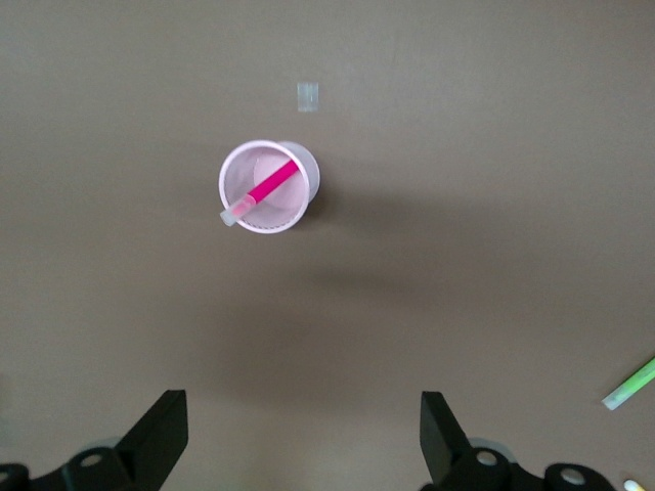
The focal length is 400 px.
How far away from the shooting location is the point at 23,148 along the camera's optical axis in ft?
1.594

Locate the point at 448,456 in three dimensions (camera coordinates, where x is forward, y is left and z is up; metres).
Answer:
(0.114, -0.034, -0.060)

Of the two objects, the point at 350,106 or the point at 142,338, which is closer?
the point at 350,106

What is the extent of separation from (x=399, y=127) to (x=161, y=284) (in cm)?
36.2

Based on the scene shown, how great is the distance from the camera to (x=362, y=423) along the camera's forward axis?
0.560 metres

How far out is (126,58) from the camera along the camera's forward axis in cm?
44.0

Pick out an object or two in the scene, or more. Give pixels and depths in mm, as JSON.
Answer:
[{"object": "pink cup", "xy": [235, 176], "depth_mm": 408}]

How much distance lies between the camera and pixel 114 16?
0.428 metres

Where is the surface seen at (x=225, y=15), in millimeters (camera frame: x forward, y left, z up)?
(417, 111, 248)

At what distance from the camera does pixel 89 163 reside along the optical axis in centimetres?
48.3

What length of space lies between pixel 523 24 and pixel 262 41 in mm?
267

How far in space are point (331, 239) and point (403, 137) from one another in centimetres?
14.5

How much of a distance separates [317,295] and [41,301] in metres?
0.394

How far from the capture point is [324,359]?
53.4 cm

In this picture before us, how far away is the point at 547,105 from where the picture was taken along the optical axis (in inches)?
16.21

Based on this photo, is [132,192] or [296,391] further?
[296,391]

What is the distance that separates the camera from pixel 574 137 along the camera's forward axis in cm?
41.8

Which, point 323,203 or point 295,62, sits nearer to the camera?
point 295,62
